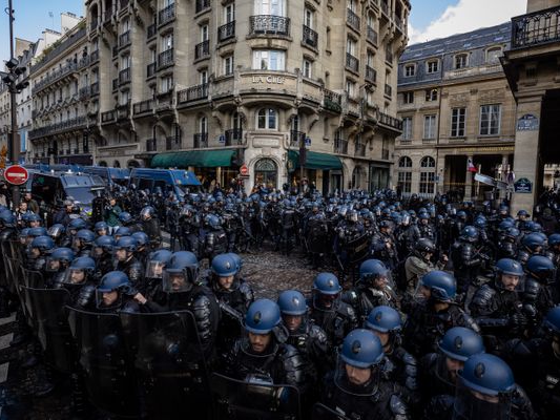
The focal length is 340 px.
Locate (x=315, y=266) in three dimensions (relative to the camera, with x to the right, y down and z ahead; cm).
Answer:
(95, 148, 883)

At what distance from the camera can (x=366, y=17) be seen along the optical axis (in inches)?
942

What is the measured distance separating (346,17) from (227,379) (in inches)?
959

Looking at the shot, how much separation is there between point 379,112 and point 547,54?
1871 cm

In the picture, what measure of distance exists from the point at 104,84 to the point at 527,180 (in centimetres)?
3285

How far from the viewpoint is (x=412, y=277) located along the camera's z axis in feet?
16.7

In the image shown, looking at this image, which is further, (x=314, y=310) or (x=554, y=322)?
(x=314, y=310)

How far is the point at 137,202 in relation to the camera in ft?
49.5

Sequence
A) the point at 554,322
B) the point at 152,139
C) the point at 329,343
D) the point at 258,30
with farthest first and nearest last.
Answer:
the point at 152,139 → the point at 258,30 → the point at 329,343 → the point at 554,322

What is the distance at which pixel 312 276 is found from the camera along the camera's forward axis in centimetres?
809

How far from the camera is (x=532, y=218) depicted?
9.29 metres

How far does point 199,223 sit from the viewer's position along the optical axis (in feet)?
28.4

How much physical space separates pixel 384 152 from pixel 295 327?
2802cm

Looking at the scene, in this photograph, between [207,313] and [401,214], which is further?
[401,214]

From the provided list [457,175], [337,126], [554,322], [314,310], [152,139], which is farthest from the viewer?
[457,175]

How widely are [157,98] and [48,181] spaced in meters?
12.6

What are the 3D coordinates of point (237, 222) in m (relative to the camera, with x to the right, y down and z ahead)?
(-1.27, 0.37, 10.37)

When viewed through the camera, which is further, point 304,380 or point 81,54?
point 81,54

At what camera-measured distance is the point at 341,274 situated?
26.0 ft

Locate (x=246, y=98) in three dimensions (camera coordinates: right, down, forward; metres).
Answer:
(-1.77, -5.96, 18.06)

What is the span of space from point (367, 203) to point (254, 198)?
4.17 m

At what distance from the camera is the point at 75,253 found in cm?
479

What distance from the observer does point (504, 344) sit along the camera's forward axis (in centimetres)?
268
